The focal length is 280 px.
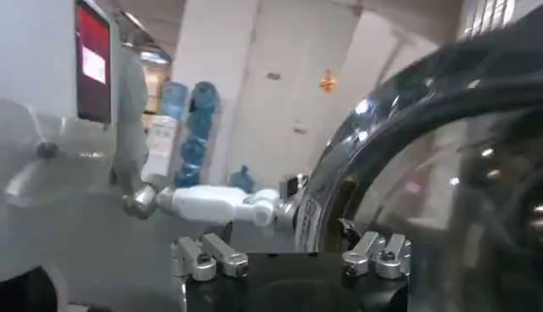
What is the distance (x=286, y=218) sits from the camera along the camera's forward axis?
68.4cm

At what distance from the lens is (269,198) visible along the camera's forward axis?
726 mm

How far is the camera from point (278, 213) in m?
0.69
